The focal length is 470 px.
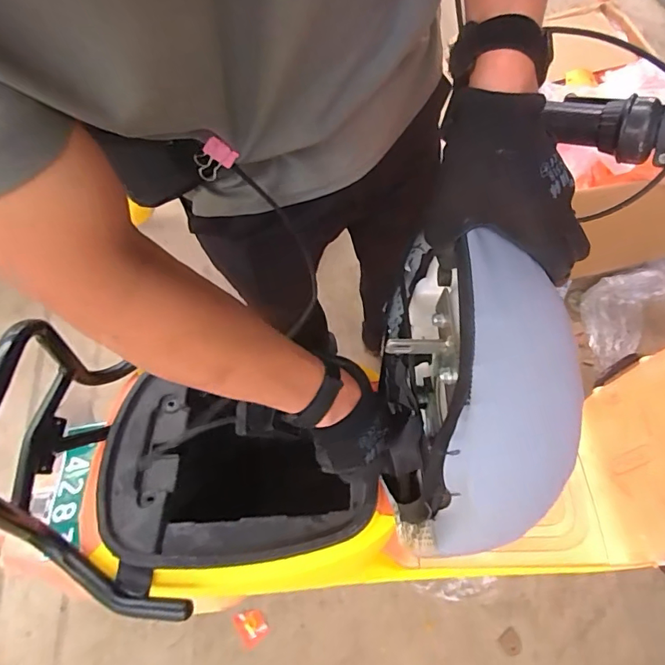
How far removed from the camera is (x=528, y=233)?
0.937 feet

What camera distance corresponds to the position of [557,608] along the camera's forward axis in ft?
3.373

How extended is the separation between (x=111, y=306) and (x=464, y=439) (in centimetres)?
21.9

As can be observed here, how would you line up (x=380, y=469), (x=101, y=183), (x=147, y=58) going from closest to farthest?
(x=147, y=58)
(x=101, y=183)
(x=380, y=469)

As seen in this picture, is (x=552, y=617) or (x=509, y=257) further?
(x=552, y=617)

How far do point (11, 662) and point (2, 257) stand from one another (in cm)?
122.3

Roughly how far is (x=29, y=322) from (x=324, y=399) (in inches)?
11.60

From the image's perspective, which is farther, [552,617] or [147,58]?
[552,617]

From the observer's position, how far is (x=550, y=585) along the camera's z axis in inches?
41.08

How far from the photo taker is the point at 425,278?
466mm

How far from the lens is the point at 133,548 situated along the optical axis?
0.551 metres

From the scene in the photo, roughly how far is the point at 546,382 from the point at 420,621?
0.982 metres

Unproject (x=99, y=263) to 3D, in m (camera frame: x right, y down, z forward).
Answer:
(-0.125, -0.041, 0.281)

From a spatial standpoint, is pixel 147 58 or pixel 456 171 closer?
pixel 147 58

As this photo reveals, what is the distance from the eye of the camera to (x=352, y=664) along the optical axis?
3.461ft

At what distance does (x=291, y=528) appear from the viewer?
557 mm

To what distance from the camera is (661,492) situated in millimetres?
713

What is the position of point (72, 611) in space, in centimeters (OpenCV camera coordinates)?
(-53.6, 58.7, 119.0)

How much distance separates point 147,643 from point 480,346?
45.62 inches

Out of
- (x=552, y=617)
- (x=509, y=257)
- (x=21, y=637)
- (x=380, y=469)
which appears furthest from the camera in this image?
(x=21, y=637)

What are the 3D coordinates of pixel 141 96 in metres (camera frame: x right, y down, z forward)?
(-0.094, -0.121, 0.242)

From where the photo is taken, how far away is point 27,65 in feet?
0.678

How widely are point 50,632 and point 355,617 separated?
63.5 centimetres
